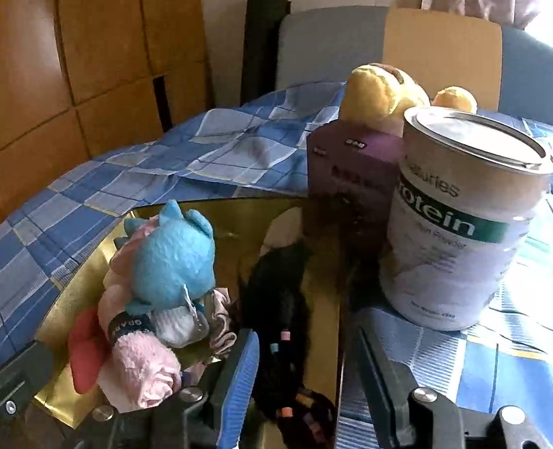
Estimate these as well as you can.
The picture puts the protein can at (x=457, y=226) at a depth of 7 in.
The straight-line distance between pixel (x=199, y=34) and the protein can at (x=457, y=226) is 59 in.
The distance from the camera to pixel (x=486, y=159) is 6 in.
